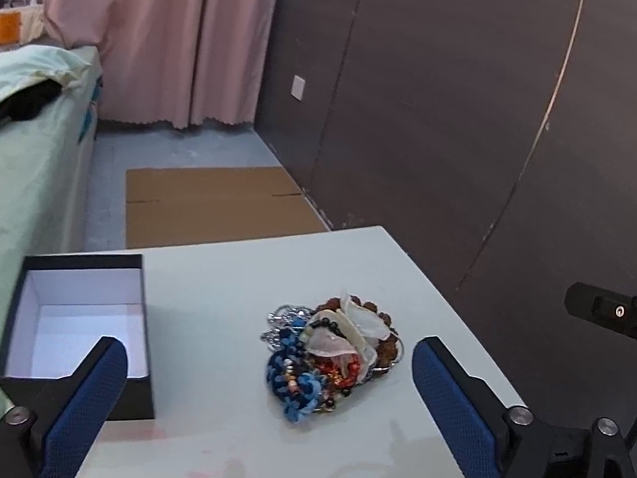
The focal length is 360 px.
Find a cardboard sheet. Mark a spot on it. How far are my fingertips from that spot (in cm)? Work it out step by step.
Where the fingertips would meet: at (266, 330), depth ≈ 13.1 cm
Cardboard sheet: at (172, 207), depth ≈ 119.1 cm
Ahead = object depth - fingertip depth = 119.1 - 13.1 = 106.0 cm
Right of the fingertips ≈ -32.4 cm
Down from the fingertips ≈ -13.8 cm
Distance = √(ahead² + right² + down²) = √(106.0² + (-32.4)² + (-13.8)²) = 111.7 cm
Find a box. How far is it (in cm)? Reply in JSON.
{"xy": [69, 300], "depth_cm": 27.5}
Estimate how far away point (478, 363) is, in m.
0.301
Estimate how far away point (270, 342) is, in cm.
29.8
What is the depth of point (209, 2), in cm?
128.7
